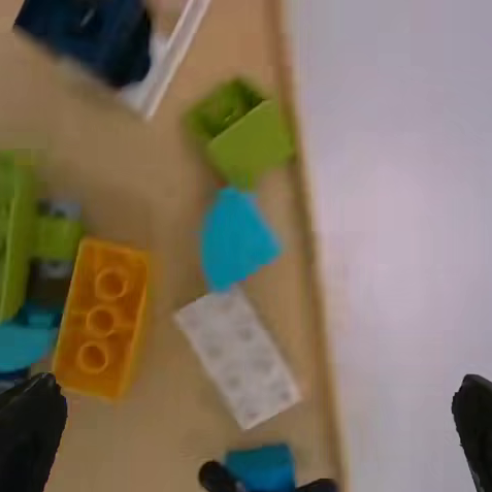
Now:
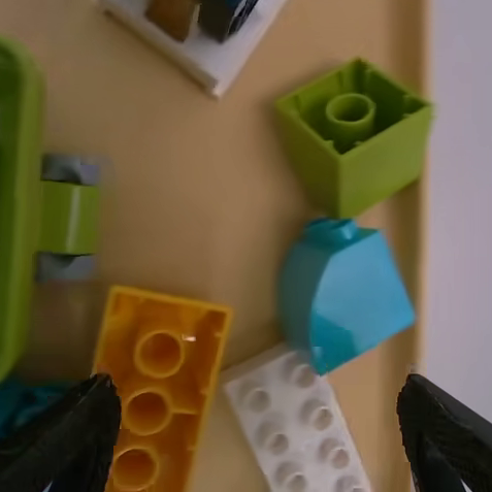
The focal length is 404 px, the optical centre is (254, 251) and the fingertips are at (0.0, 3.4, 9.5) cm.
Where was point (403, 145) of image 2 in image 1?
[261, 129]
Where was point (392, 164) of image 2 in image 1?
[258, 144]
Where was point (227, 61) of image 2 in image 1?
[145, 98]
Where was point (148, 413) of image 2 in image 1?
[102, 324]
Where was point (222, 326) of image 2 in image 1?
[148, 263]
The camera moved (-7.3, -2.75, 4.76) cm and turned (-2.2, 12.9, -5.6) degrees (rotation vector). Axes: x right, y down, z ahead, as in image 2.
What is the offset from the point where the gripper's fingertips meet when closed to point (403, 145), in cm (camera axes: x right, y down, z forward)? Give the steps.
Match in image 1: (261, 129)
Lens distortion: small
Without the rotation = (261, 129) rotated by (2.2, -12.9, 5.6) degrees = (182, 106)
Disparity in x = 182 - 403 = -221 px
Pixels from centre = 182 - 254 = -72 px
Depth = (focal length * move right - pixels from centre * move ahead) / disparity = (404 * (-7.3) - (-72) * 4.76) / (-221) = (-2949.2 - (-342.72)) / (-221) = -2606.48 / (-221) = 11.8 cm
Right of the camera = (x - centre x) * depth / focal length = (403 - 254) * 11.8 / 404 = 4.4 cm
Down from the camera = (y - centre y) * depth / focal length = (145 - 251) * 11.8 / 404 = -3.1 cm
From the fingertips = (right, down, depth) - fingertips = (4.4, -3.1, 11.8) - (0.0, 3.4, 9.5) = (4.4, -6.5, 2.3) cm
Would closing now pinch that exact spot? no
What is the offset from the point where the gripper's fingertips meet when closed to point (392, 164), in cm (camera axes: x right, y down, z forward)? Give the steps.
Match in image 1: (258, 144)
Lens distortion: small
Without the rotation = (258, 144) rotated by (2.2, -12.9, 5.6) degrees = (177, 121)
Disparity in x = 177 - 392 = -215 px
Pixels from centre = 177 - 254 = -77 px
Depth = (focal length * move right - pixels from centre * move ahead) / disparity = (404 * (-7.3) - (-77) * 4.76) / (-215) = (-2949.2 - (-366.52)) / (-215) = -2582.68 / (-215) = 12.0 cm
Right of the camera = (x - centre x) * depth / focal length = (392 - 254) * 12.0 / 404 = 4.1 cm
Down from the camera = (y - centre y) * depth / focal length = (164 - 251) * 12.0 / 404 = -2.6 cm
From the fingertips = (right, down, depth) - fingertips = (4.1, -2.6, 12.0) - (0.0, 3.4, 9.5) = (4.1, -6.0, 2.5) cm
Would closing now pinch that exact spot? no
